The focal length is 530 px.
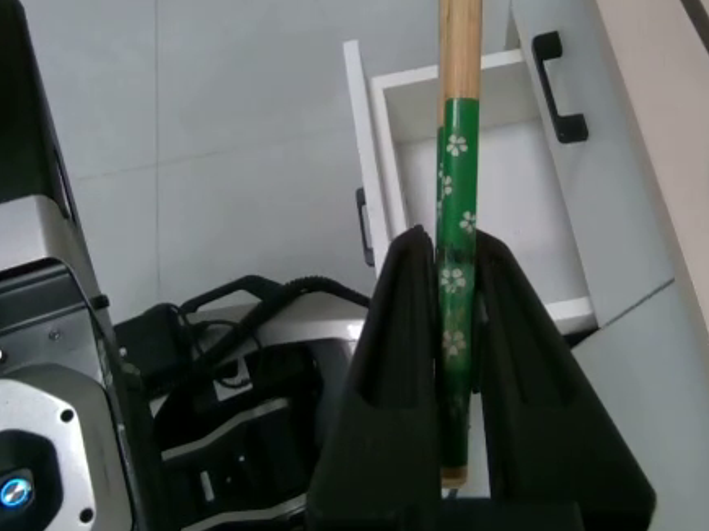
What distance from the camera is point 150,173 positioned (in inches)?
49.93

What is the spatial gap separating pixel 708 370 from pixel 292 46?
1226 mm

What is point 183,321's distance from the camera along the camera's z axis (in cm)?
86.0

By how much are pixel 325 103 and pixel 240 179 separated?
0.254 meters

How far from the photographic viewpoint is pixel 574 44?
1.381 ft

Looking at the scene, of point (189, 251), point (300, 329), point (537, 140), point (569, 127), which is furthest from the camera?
point (189, 251)

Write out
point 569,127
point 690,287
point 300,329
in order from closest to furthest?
1. point 690,287
2. point 569,127
3. point 300,329

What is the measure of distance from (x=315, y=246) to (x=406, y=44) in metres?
0.504

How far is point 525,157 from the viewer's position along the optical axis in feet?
2.282

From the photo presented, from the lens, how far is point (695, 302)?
220 mm

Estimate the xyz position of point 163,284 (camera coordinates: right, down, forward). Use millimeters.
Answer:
(-402, 39, 1184)

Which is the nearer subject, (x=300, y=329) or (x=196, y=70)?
(x=300, y=329)

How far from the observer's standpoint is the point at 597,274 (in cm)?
44.3

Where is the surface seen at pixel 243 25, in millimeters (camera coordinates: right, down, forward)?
(-266, -585, 1319)

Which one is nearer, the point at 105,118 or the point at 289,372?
the point at 289,372

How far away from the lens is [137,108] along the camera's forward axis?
1.328m

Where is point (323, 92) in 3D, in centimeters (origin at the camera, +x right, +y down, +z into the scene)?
(-6.8, -39.3, 121.3)

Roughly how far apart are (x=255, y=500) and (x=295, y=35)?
1.007m

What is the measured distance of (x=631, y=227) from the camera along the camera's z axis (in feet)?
1.144

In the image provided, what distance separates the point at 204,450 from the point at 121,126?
85.5 cm

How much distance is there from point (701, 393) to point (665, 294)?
2.53 inches

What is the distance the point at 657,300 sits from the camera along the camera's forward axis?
320 millimetres

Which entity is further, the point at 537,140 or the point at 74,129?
the point at 74,129
